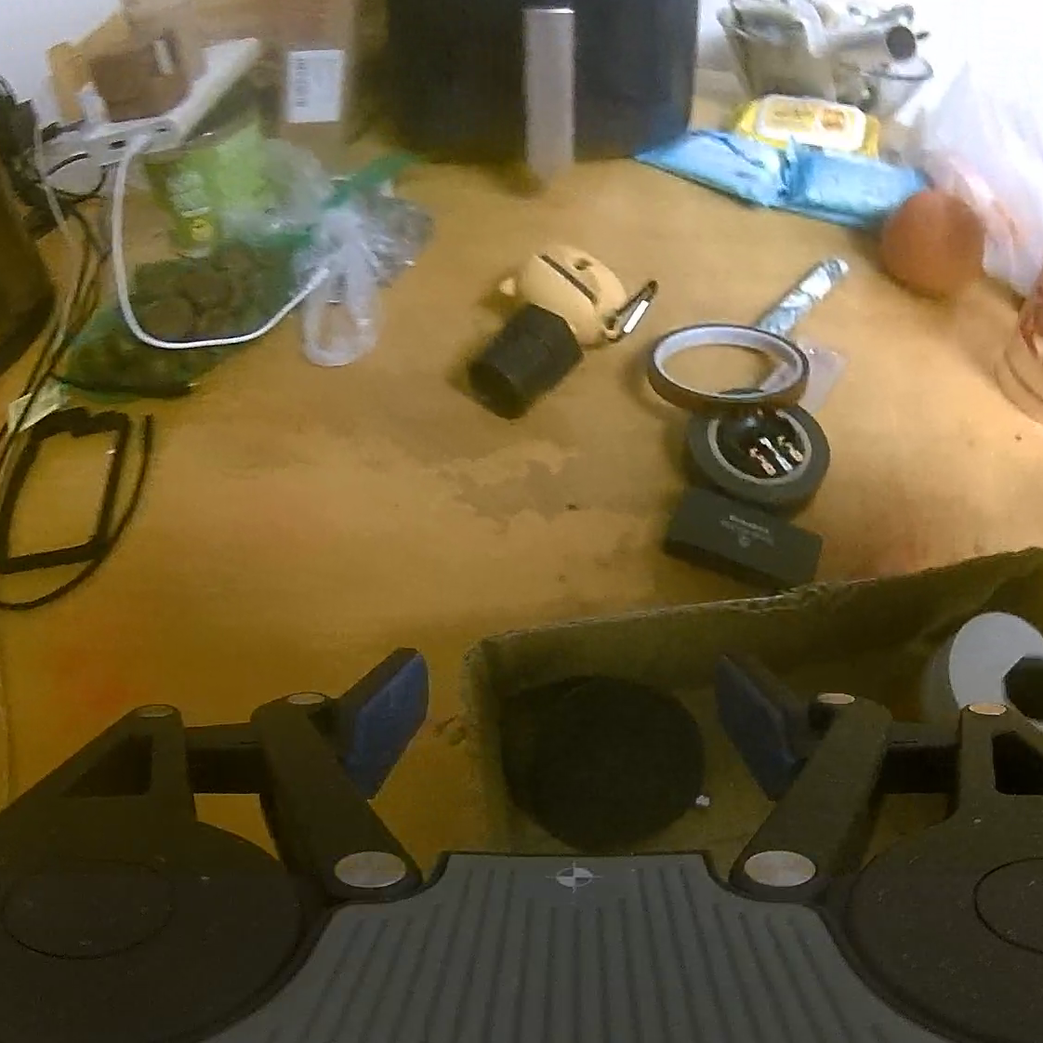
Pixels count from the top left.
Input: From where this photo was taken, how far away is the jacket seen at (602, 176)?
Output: jacket not visible
Input: Depth estimate for the wooden table seen at (357, 492), please.
Output: 328 mm
Input: How long is the black case seen at (743, 538) please?
Output: 69 mm
Input: Give a pixel on a beige case, and its distance along the optical axis in millimetres.
Output: (571, 278), 365 mm
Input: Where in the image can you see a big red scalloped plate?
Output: big red scalloped plate not visible
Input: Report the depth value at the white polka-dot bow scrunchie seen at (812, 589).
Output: no white polka-dot bow scrunchie in this image
Input: Find a black cylinder. Give the pixel, then the depth in millimetres.
Output: (524, 357), 332 mm
